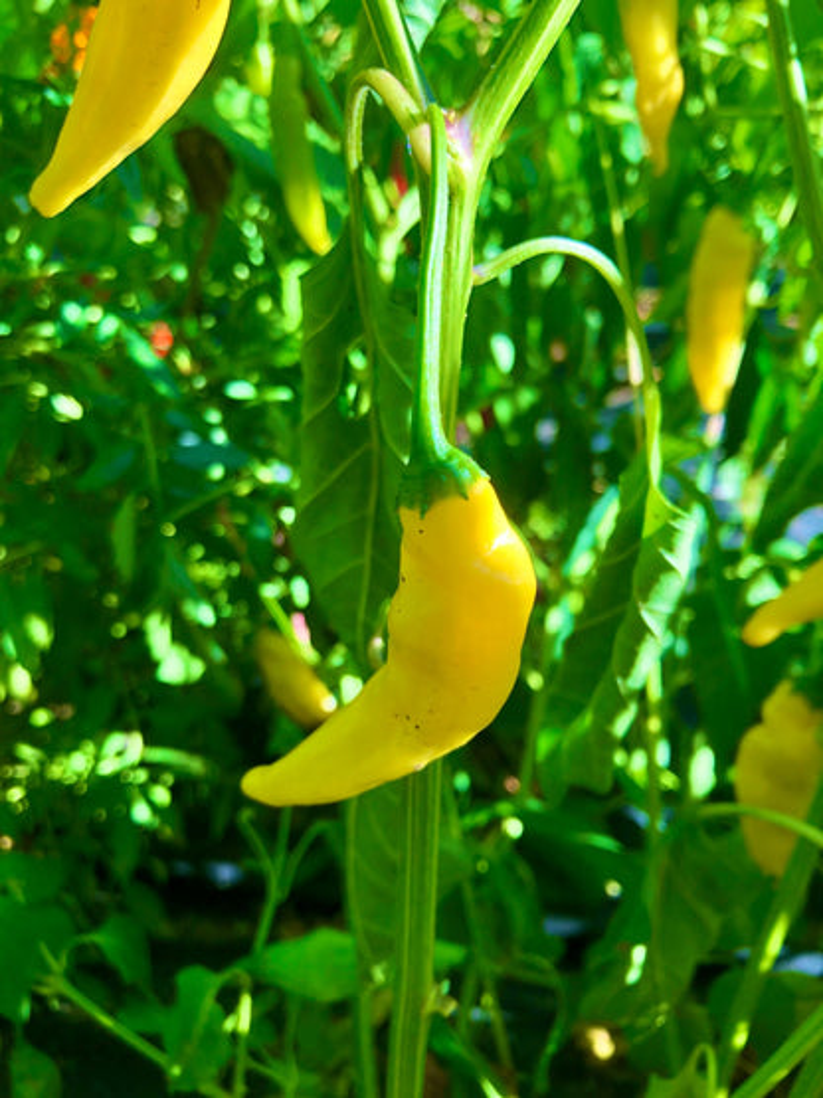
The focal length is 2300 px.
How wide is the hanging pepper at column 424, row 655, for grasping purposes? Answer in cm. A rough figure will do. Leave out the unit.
2
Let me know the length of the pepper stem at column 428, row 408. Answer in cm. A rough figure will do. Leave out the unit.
7
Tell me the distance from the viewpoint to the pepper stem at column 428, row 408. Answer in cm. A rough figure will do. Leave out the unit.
37
